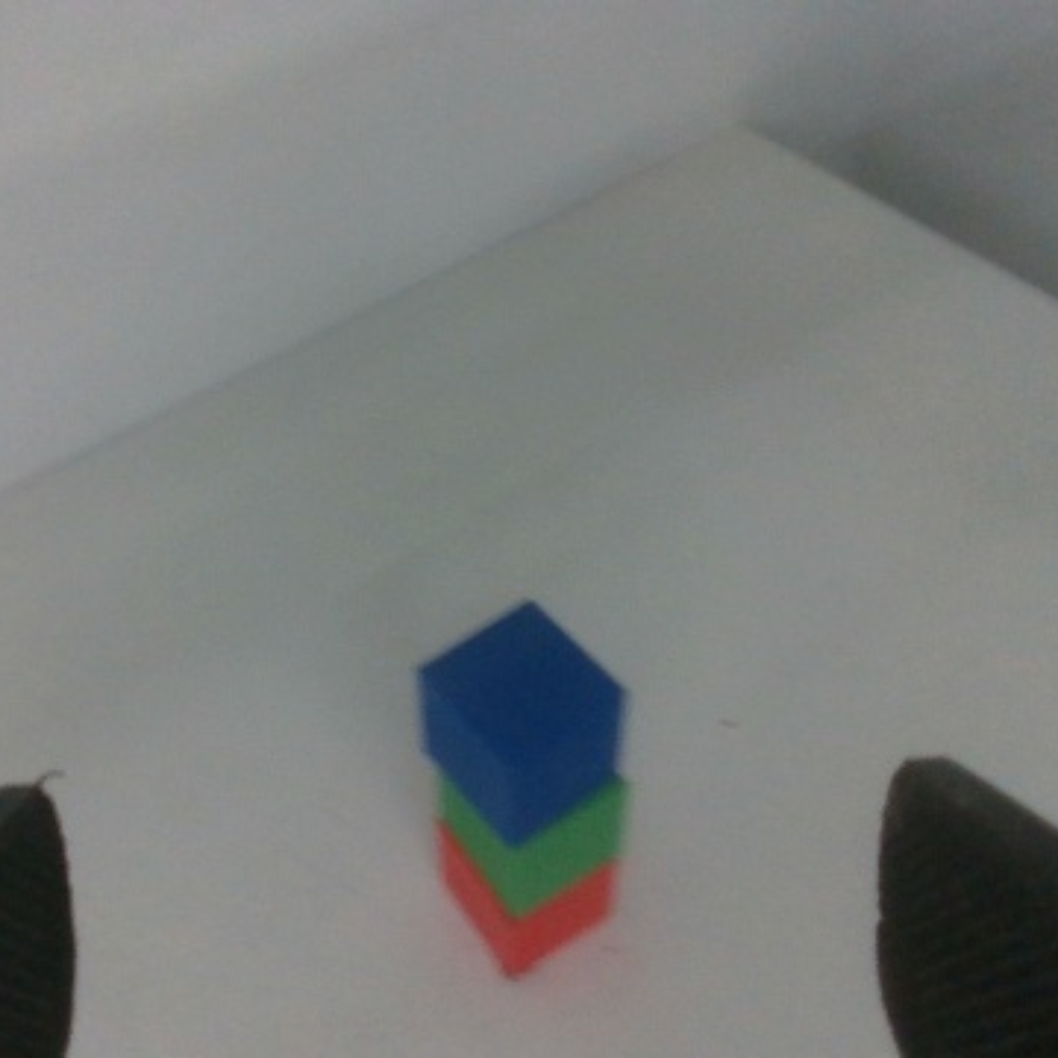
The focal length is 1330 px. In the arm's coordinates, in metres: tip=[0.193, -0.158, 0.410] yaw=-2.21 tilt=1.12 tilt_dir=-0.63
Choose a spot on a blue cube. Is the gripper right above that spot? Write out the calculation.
Blue cube: at (521, 700)
Where the gripper would land: below the image
Offset right in the image ≈ 0.016 m
Offset up in the image ≈ 0.190 m
Image right, in the arm's axes = (cos(yaw), sin(yaw)) = (cos(-2.21), sin(-2.21)) = (-0.597, -0.803)
Image up, in the arm's axes = (-sin(yaw), cos(yaw)) = (0.803, -0.597)
Move = offset right × image right + offset up × image up = 0.016 × (-0.597, -0.803) + 0.190 × (0.803, -0.597) = (0.143, -0.126) m
Target = tip + move = (0.193, -0.158) + (0.143, -0.126) = (0.336, -0.284) m
Distance to move = √(0.143² + (-0.126)²) = 0.191 m
Lined up (within 0.02 m)? 0.191 ≥ 0.02, so no
